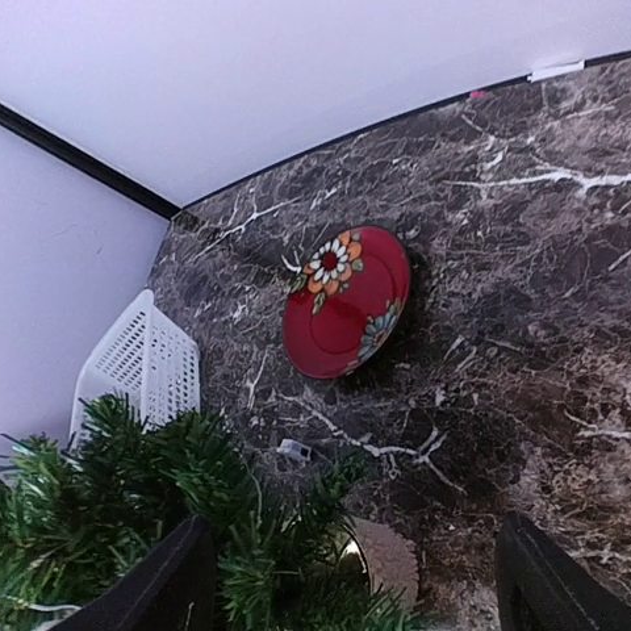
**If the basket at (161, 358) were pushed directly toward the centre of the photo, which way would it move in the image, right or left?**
right

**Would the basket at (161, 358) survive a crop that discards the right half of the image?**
yes

